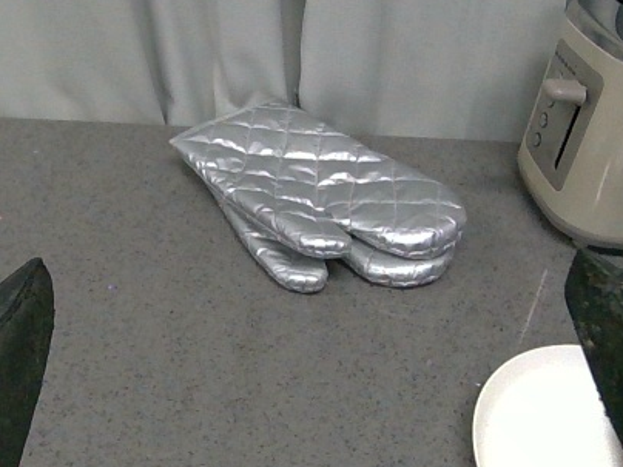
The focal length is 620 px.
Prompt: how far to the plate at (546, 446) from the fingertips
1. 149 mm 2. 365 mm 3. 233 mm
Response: 2

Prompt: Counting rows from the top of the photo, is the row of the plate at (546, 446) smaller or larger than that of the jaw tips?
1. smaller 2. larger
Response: 2

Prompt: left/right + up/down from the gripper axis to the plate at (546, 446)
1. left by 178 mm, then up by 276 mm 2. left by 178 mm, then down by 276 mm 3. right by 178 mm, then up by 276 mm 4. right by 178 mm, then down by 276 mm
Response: 4

